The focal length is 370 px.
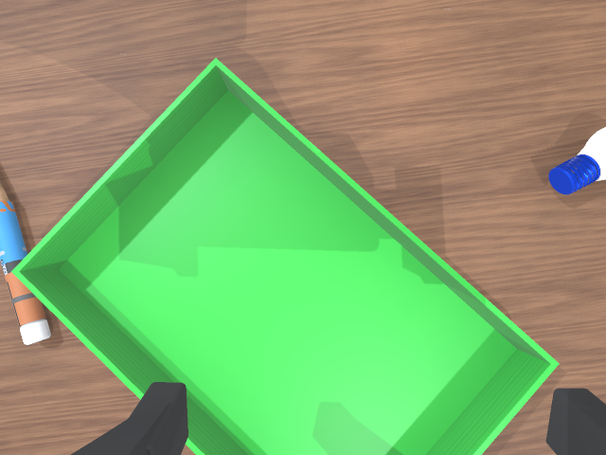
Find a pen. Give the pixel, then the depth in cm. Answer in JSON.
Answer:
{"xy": [19, 293], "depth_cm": 17.0}

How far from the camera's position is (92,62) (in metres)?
0.19

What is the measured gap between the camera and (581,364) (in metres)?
0.17

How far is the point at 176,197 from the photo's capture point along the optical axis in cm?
18.0

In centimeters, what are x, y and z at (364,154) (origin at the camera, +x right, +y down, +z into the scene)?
(3.0, -3.5, 18.3)

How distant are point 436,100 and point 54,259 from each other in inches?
7.66

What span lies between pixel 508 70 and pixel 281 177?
0.408 ft

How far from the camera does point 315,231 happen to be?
0.18 m

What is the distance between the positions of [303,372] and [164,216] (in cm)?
9.8

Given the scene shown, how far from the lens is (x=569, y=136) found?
0.18 metres

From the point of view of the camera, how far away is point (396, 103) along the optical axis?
185 millimetres

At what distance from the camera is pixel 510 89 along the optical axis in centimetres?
18.4

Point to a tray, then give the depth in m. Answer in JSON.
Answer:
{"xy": [276, 295], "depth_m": 0.175}

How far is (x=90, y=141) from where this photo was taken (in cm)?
18.6

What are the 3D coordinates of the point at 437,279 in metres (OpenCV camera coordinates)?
(0.063, 0.024, 0.175)

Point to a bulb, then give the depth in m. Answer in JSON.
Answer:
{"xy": [581, 166], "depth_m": 0.162}

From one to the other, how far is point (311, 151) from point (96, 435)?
16.5cm
